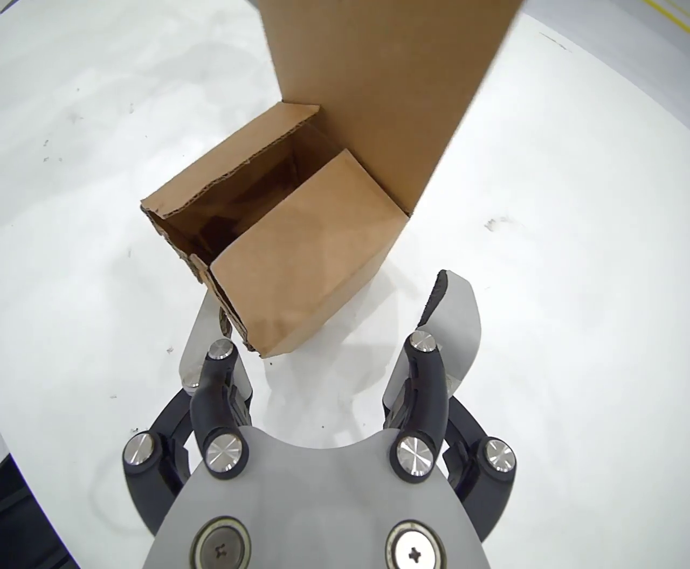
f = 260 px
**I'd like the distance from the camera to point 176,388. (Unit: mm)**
161 millimeters

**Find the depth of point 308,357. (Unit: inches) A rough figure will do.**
6 inches

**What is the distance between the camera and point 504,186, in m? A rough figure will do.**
0.19 meters

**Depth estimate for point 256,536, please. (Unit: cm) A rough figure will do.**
5 centimeters

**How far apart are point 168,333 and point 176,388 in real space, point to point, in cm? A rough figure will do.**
4 centimeters

